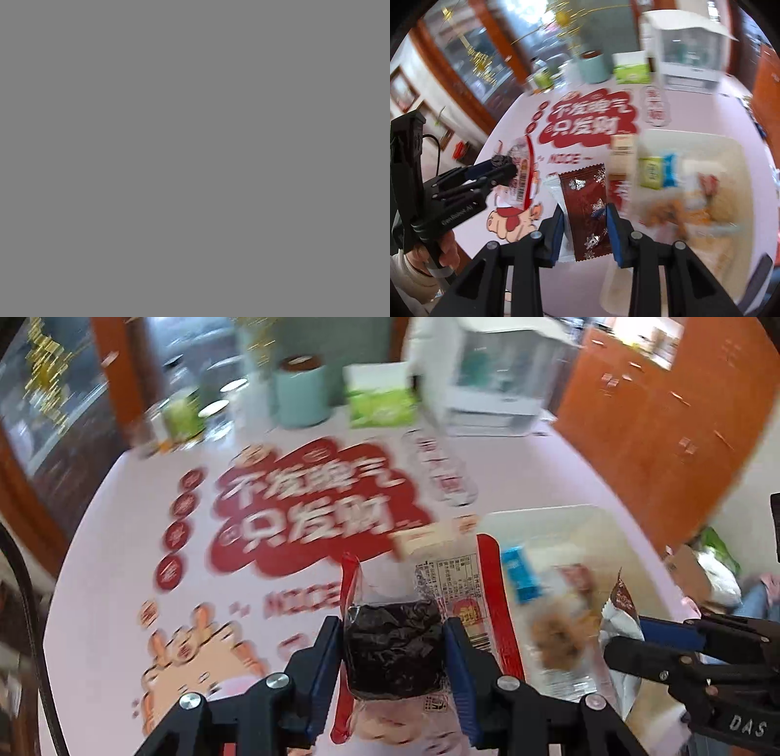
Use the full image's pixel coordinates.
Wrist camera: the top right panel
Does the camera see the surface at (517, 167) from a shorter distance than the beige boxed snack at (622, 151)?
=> Yes
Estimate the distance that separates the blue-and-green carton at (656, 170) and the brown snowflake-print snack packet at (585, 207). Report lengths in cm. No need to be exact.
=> 23 centimetres
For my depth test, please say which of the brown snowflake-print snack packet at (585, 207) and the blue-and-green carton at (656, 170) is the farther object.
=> The blue-and-green carton
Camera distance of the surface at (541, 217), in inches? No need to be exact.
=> 13 inches
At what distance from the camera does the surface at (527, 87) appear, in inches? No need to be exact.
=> 26 inches
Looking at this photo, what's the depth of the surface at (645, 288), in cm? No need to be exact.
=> 4 centimetres
